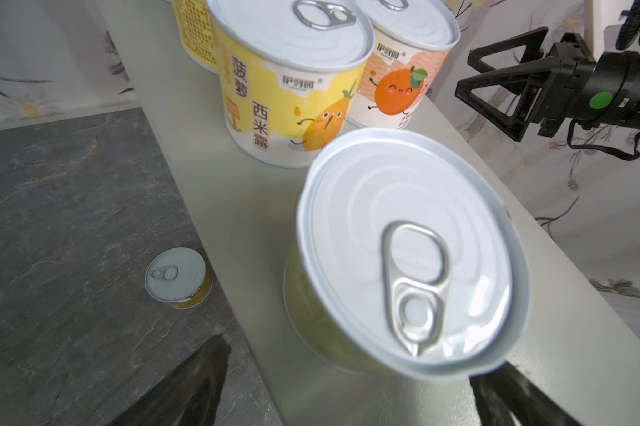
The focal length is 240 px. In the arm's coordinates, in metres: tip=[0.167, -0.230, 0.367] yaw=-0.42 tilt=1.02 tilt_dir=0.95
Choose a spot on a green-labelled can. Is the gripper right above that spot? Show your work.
Green-labelled can: at (404, 259)
Where the gripper would land: (344, 349)
Offset right in the image ≈ 0.003 m
Offset up in the image ≈ 0.020 m
Image right, in the arm's axes = (cos(yaw), sin(yaw)) = (cos(-0.42), sin(-0.42)) = (0.913, -0.408)
Image up, in the arm's axes = (-sin(yaw), cos(yaw)) = (0.408, 0.913)
Move = offset right * image right + offset up * image up = 0.003 * (0.913, -0.408) + 0.020 * (0.408, 0.913) = (0.011, 0.017) m
Goal = tip + move = (0.167, -0.230) + (0.011, 0.017) = (0.178, -0.213) m
Length of the move = sqrt(0.011^2 + 0.017^2) = 0.02025 m
Lined up (within 0.02 m)? 0.02025 >= 0.02, so no
